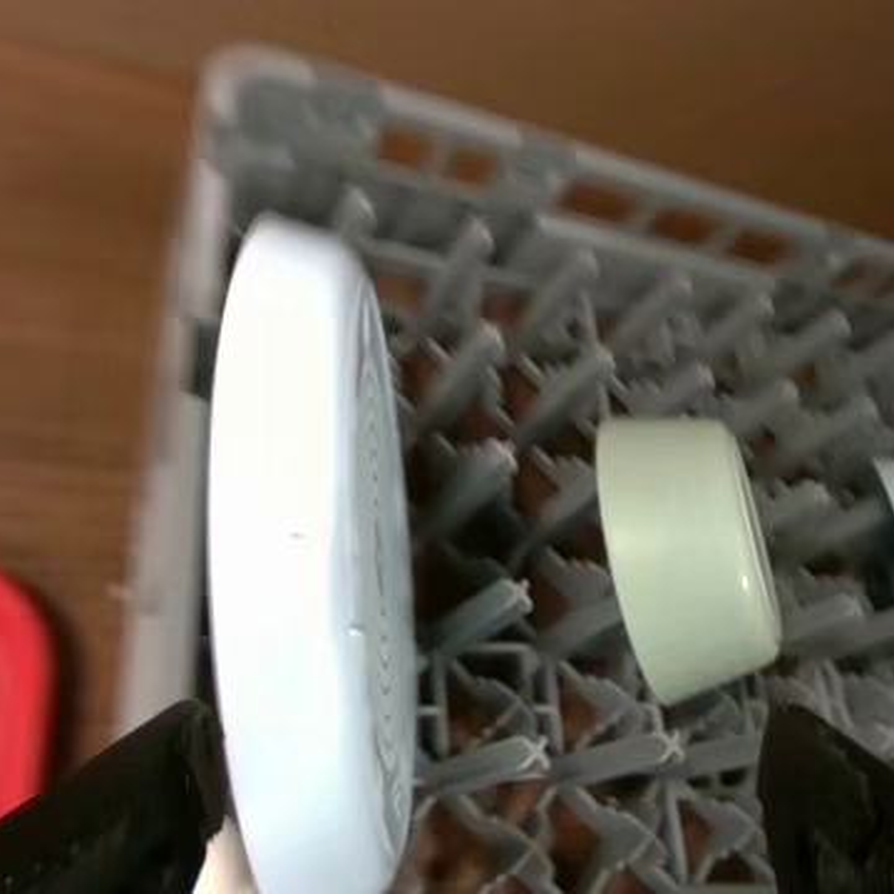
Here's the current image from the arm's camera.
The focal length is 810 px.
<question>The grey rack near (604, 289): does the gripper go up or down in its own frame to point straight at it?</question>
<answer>down</answer>
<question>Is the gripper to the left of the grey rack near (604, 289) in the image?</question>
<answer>yes</answer>
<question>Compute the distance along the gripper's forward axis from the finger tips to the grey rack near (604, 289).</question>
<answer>approx. 373 mm</answer>
